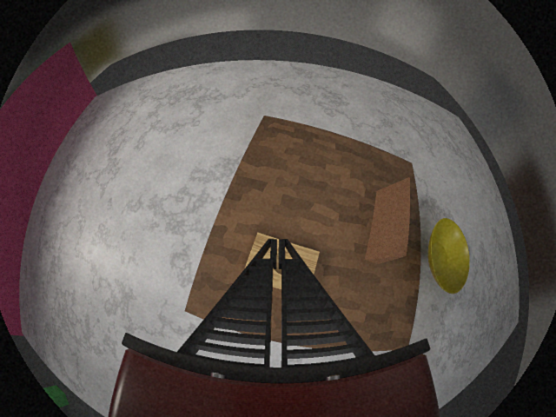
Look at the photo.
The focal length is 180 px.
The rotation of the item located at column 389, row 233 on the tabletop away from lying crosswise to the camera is 68 deg.
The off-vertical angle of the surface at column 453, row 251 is 49 deg.
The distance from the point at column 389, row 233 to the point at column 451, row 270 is 195 millimeters.
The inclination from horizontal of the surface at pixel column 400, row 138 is 0 deg.
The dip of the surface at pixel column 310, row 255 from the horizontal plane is 0 deg.
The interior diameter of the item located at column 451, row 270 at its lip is 134 millimeters.
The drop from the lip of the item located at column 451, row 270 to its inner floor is 37 millimeters.
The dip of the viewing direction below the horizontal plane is 66 deg.
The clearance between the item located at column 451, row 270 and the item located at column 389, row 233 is 74 millimeters.
